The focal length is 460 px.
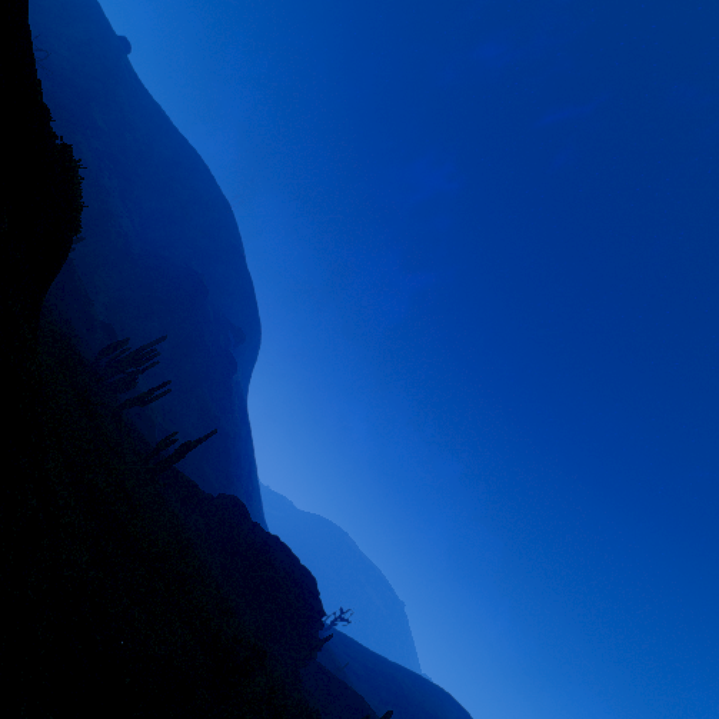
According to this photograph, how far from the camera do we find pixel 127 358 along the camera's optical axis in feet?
108

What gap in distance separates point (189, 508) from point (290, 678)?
12475 mm

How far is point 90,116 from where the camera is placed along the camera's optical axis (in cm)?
7396

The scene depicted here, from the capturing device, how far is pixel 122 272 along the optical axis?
65.5 m

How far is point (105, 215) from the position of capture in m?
66.1

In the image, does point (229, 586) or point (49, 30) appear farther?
point (49, 30)

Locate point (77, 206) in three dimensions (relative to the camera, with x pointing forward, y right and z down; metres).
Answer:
(6.75, -4.14, -2.23)

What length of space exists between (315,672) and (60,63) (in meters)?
92.1

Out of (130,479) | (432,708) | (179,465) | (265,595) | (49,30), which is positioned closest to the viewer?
(130,479)

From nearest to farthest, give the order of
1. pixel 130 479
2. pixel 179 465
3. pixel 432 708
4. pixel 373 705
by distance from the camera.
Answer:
pixel 130 479, pixel 179 465, pixel 373 705, pixel 432 708

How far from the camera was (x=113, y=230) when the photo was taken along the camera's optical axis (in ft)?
220

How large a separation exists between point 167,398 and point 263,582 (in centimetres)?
3947

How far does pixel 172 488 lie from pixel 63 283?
77.3ft

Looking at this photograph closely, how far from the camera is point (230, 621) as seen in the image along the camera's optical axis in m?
14.7

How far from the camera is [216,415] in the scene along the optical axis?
69.3m

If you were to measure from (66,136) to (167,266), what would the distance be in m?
22.0

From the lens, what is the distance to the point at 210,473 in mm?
62661

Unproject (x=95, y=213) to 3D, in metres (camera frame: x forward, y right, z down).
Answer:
(63.67, -36.64, -19.99)

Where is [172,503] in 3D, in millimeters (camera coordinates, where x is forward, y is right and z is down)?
(23460, -9990, 7737)

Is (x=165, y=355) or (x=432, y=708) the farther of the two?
(x=432, y=708)

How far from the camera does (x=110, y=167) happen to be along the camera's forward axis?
249 feet

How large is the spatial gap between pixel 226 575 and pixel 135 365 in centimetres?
1538

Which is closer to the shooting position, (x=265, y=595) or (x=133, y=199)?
(x=265, y=595)
